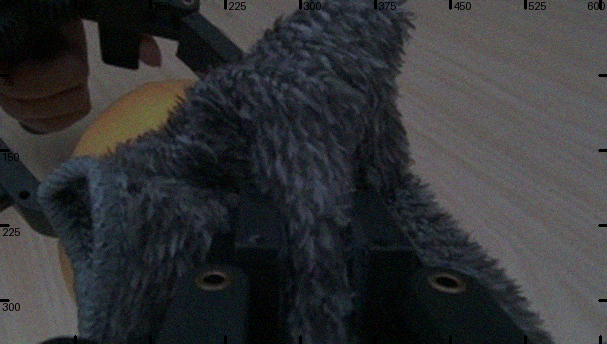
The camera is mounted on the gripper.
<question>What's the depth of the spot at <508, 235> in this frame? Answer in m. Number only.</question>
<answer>0.237</answer>
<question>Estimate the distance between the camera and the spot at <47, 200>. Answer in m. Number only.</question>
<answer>0.090</answer>
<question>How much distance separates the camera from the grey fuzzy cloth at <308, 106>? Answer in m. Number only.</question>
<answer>0.086</answer>
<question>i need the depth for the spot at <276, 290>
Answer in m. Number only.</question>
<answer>0.073</answer>
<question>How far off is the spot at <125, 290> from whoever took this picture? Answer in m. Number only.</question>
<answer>0.084</answer>
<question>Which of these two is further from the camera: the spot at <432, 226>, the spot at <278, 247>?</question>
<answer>spot at <432, 226></answer>
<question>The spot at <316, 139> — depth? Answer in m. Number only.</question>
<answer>0.086</answer>
